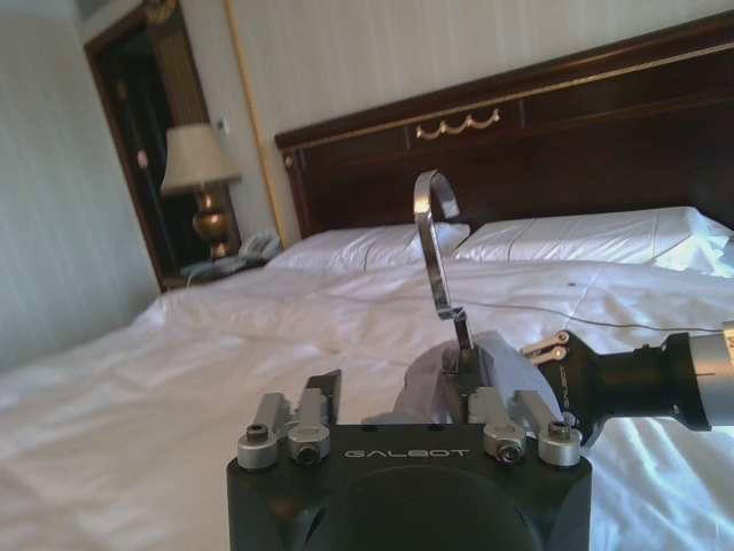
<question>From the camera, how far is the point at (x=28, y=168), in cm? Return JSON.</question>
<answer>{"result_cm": 297.6}</answer>
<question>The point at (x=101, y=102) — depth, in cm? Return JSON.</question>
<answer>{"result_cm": 329.6}</answer>
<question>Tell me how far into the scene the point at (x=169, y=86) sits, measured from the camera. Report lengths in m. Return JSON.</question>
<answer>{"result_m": 2.770}</answer>
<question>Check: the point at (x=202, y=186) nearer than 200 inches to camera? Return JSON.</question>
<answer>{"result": true}</answer>
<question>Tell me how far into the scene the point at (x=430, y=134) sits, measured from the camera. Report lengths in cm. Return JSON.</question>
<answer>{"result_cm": 184.9}</answer>
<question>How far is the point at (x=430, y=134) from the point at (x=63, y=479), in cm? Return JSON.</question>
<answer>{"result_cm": 163.6}</answer>
